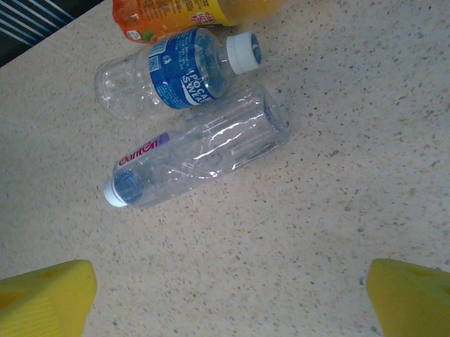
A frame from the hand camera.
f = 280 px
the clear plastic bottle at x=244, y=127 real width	5 centimeters.
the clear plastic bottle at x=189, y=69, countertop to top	6 centimeters.
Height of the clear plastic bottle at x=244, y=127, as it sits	5 centimeters.
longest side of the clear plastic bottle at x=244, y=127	18 centimeters.
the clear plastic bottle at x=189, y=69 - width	6 centimeters.
